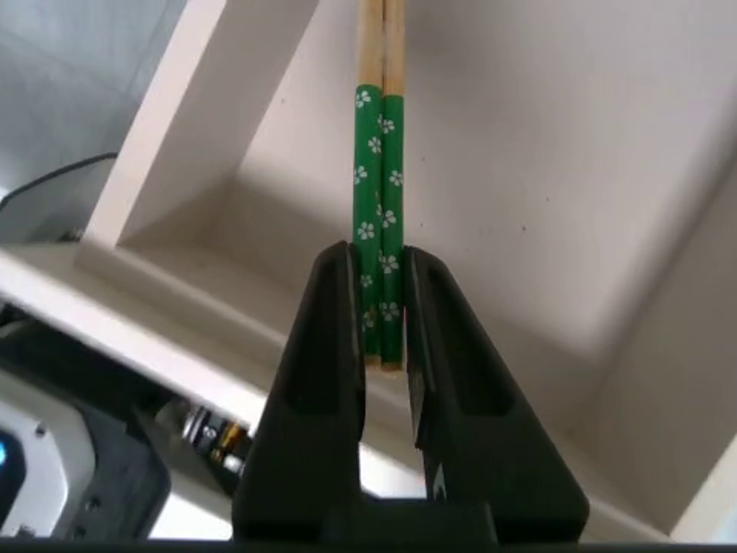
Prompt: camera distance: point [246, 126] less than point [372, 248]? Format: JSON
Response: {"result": false}

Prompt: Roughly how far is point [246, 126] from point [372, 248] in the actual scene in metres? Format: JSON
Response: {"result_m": 0.268}

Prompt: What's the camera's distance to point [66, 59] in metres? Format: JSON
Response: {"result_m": 0.718}

